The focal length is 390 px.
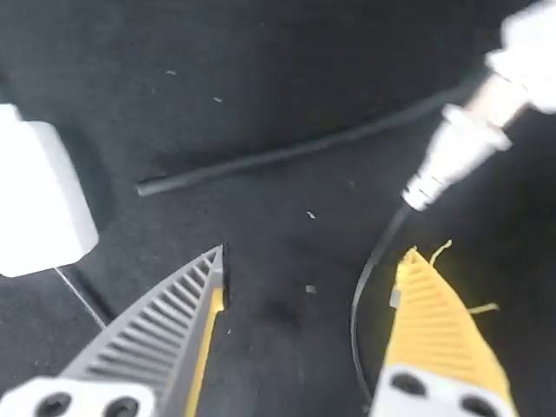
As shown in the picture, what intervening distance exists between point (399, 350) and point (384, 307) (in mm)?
91

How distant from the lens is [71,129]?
14.6 cm

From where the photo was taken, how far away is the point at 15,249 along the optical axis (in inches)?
5.35

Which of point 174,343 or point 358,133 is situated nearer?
point 174,343

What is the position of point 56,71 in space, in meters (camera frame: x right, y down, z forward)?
(-0.074, -0.046, 0.139)

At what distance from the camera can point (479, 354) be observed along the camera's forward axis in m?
0.083

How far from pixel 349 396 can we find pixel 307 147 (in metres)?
0.122

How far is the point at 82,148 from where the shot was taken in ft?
0.487

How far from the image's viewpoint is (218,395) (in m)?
0.189

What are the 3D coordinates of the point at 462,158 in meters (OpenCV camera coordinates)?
(0.073, -0.017, 0.150)

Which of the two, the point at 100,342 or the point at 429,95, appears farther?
the point at 429,95

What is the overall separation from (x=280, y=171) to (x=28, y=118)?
3.71 inches

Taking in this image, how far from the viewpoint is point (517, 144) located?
149 mm

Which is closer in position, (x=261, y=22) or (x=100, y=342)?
(x=100, y=342)

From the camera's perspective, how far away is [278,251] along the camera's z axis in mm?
164

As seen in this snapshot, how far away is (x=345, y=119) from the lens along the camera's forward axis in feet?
0.478

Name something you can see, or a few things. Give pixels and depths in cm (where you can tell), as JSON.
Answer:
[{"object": "black cloth", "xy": [287, 69], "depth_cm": 14.0}, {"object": "white plug", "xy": [459, 143], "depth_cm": 14.8}, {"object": "white block", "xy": [39, 204], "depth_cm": 13.5}, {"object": "black cable", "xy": [295, 152]}]

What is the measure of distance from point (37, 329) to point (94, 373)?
120mm
